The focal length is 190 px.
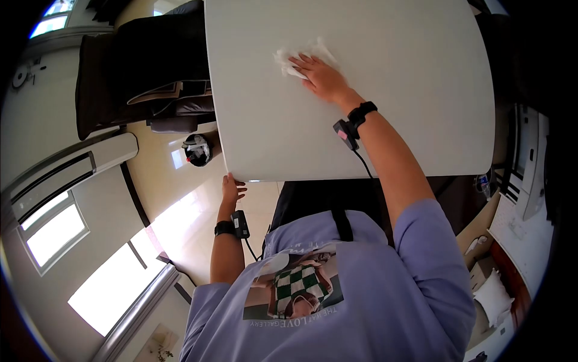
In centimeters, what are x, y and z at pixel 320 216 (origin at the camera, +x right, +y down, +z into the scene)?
(10.4, 8.9, 42.4)

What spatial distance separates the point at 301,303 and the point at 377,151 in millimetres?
262

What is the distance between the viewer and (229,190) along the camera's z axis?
52.9 cm

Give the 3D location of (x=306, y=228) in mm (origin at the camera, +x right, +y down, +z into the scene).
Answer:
(66, 112, 405)

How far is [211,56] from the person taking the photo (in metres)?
0.441

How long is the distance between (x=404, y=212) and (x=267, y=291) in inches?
8.38

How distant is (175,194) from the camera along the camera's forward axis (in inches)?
88.71

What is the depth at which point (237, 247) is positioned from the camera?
42.5cm

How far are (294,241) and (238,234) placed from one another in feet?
0.461

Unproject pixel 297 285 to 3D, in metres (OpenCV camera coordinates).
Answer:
(0.026, 0.138, 0.211)

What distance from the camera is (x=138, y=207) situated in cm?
202.6

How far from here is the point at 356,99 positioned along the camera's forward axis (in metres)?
0.331

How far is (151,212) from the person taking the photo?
2094 mm

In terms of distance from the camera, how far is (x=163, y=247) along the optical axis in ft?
7.794

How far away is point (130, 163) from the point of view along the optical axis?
1799mm

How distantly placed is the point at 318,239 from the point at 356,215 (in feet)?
0.371
